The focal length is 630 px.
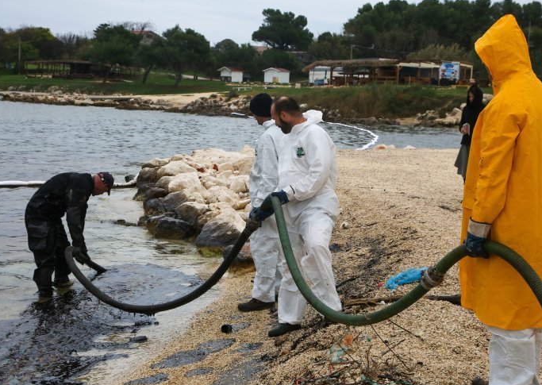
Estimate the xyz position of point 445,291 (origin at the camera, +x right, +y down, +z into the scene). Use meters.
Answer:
(1.54, 0.87, 5.48)

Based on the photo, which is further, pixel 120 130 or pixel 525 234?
pixel 120 130

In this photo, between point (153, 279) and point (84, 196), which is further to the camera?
point (153, 279)

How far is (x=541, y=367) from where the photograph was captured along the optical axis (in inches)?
164

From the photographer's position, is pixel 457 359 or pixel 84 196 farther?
pixel 84 196

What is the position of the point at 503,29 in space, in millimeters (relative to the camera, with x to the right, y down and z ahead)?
(1356, -949, 3603)

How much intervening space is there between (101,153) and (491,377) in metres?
24.5

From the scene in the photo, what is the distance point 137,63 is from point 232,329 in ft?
251

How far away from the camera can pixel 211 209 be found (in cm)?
1121

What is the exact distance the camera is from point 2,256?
32.1 feet

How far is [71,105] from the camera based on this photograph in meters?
63.3

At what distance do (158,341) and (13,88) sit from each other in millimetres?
80316

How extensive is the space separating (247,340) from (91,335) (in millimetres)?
1776

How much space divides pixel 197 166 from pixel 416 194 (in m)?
8.15

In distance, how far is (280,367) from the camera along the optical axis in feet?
15.3

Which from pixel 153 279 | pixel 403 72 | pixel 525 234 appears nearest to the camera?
pixel 525 234

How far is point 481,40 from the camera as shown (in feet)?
12.3

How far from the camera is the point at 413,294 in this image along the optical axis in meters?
3.82

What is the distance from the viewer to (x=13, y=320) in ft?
22.4

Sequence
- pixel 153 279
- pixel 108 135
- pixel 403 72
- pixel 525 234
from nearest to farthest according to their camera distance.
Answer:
pixel 525 234
pixel 153 279
pixel 108 135
pixel 403 72

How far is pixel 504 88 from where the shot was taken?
11.8 ft

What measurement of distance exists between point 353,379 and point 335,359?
1.15 feet

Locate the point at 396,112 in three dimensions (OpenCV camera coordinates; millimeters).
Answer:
(10344, -6613, 51282)
